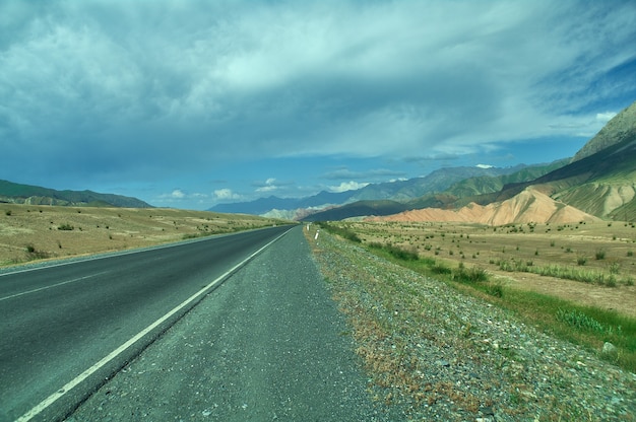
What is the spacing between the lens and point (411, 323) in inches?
297

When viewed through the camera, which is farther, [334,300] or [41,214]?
[41,214]

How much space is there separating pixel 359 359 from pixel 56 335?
5519 mm

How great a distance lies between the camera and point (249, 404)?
13.7 ft

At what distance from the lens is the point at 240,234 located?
158ft

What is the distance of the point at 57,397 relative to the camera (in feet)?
14.0

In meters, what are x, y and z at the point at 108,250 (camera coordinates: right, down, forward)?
(-16.98, 3.17, 29.03)

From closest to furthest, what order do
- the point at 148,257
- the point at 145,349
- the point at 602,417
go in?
the point at 602,417
the point at 145,349
the point at 148,257

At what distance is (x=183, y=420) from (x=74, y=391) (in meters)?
1.65

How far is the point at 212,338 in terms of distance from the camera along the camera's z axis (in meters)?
6.48

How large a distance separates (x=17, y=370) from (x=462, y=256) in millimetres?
33061

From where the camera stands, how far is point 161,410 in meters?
4.07

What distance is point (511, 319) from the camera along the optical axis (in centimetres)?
898

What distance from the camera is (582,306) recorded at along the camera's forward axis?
39.9 ft

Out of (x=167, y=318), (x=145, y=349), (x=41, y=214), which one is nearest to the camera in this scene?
(x=145, y=349)

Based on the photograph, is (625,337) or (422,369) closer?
(422,369)

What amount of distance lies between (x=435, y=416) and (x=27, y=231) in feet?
148

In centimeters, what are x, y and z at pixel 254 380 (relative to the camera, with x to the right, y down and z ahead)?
(-85, 227, 477)

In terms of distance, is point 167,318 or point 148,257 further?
point 148,257

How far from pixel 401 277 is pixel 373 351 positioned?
9079mm

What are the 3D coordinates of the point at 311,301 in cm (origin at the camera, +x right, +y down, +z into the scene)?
(-17, 239, 941)

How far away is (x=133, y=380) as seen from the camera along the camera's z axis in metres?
4.77

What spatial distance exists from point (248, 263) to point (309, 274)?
186 inches
